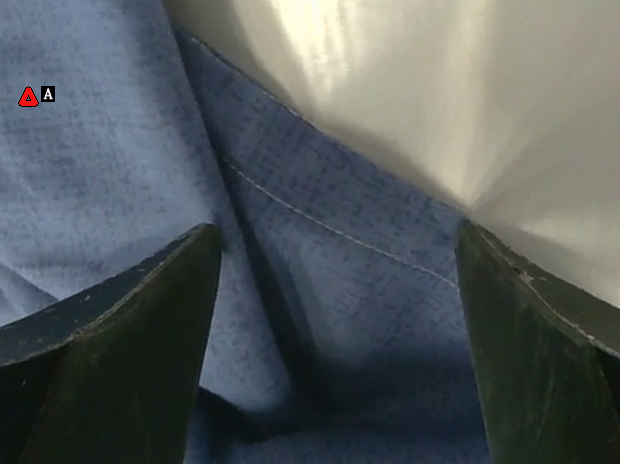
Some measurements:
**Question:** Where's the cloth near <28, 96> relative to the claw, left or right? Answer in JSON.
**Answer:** {"estimate": "left"}

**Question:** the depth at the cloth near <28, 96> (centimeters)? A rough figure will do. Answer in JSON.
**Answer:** {"estimate_cm": 14}

